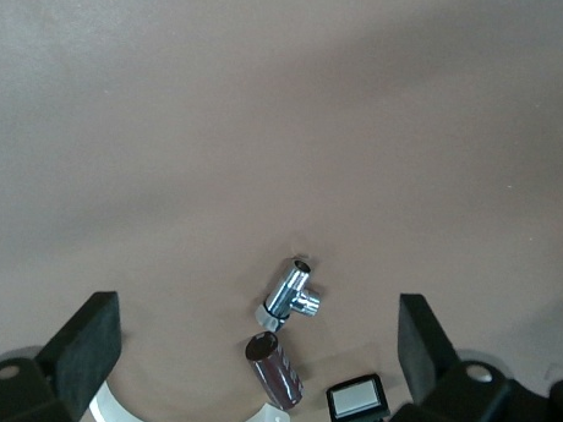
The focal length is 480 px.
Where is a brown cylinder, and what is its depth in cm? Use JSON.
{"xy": [274, 370], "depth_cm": 38.6}
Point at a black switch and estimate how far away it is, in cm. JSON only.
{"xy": [355, 400], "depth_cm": 40.9}
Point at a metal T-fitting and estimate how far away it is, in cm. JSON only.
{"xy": [293, 291], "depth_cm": 36.7}
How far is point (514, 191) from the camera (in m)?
0.36
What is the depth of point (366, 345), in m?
0.41
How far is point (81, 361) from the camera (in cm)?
12.4
